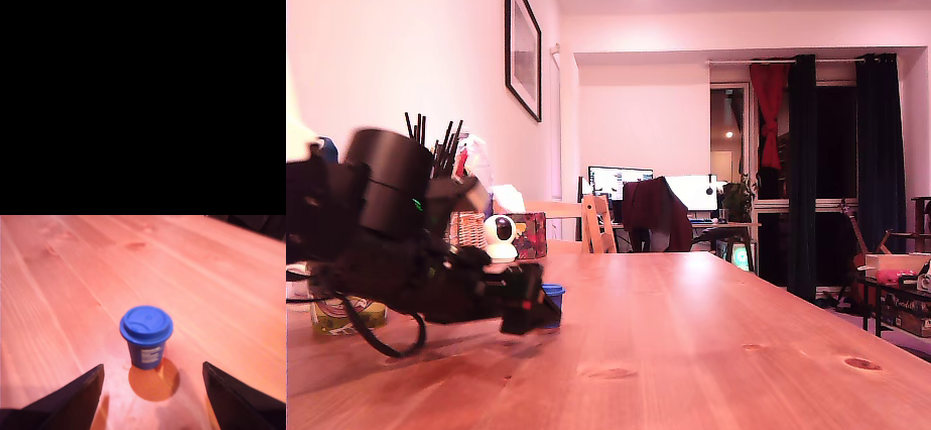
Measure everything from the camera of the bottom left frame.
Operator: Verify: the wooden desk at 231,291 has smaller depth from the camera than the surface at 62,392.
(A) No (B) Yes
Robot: A
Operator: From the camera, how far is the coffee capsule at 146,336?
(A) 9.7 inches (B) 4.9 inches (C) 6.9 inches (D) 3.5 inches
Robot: B
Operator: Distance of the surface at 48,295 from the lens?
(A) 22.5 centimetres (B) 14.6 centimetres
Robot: A
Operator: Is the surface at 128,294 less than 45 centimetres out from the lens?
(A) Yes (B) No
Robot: A
